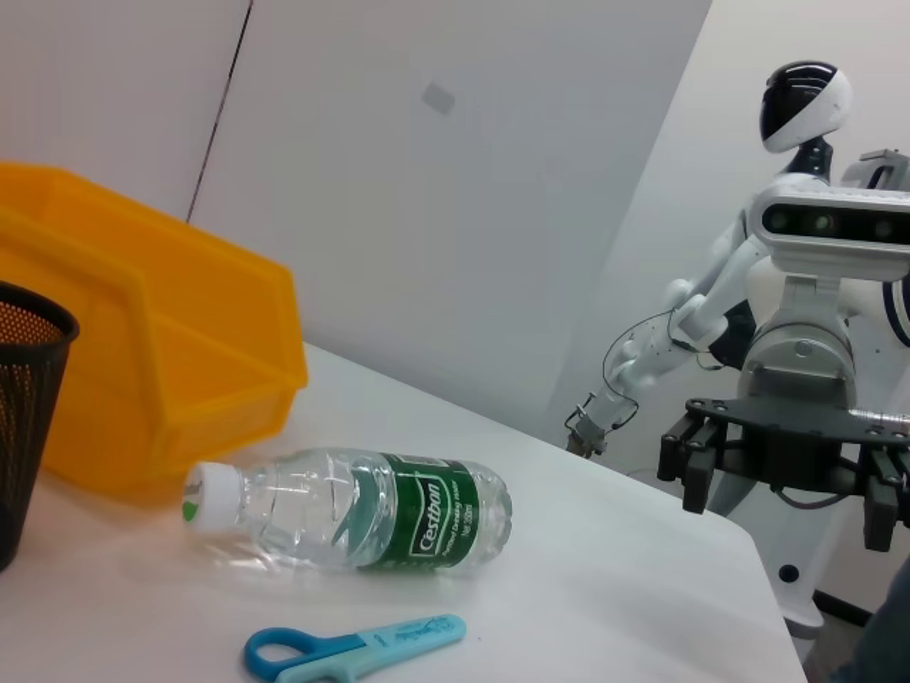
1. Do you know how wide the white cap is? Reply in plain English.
Width-wise, the white cap comes in at 2.7 cm.
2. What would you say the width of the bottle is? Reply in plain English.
To grasp the bottle, the gripper must open about 5.9 cm.
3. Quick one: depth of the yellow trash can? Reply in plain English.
From the lens, the yellow trash can is about 54.8 cm away.
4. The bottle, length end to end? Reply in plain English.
The overall length of the bottle works out to 18.1 cm.
